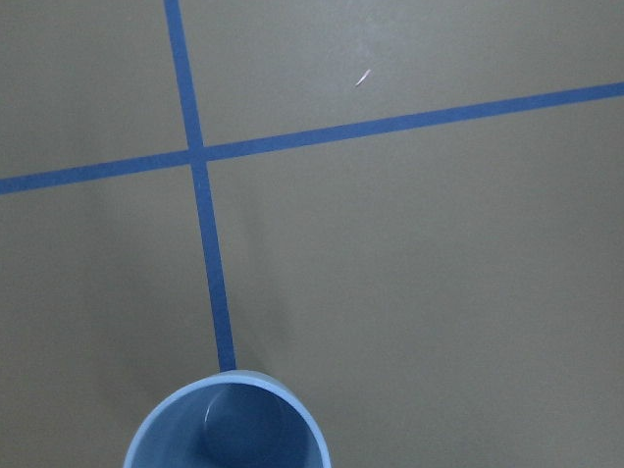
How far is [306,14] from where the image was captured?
32.1 centimetres

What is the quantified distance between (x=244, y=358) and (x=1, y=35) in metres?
0.270

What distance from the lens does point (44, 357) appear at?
0.273 meters

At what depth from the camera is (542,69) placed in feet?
1.067

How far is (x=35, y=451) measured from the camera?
26.4 cm

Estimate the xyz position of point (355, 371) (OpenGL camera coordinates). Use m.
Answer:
(0.027, -0.085, -0.283)

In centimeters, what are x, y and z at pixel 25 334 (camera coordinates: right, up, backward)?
(-17.3, -6.0, -27.4)

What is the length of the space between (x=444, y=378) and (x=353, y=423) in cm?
6.3

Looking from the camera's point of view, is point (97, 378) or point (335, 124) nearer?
point (97, 378)

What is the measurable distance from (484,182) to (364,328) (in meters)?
0.128

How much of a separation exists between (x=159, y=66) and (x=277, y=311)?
18.2 cm

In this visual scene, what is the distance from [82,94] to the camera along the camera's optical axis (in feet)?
0.989

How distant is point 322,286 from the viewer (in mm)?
290

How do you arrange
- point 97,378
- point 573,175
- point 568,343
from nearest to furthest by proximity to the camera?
1. point 97,378
2. point 568,343
3. point 573,175

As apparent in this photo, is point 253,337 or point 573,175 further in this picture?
point 573,175

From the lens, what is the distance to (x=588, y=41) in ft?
1.087

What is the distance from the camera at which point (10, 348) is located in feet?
0.893

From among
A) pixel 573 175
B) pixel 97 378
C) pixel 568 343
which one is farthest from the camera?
pixel 573 175

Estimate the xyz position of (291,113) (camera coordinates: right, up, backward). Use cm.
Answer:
(-1.4, 8.1, -30.9)

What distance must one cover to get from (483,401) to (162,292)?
211 mm

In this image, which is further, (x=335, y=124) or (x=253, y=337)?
(x=335, y=124)

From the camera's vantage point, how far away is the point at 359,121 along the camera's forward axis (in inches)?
12.23

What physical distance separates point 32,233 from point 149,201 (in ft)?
0.242
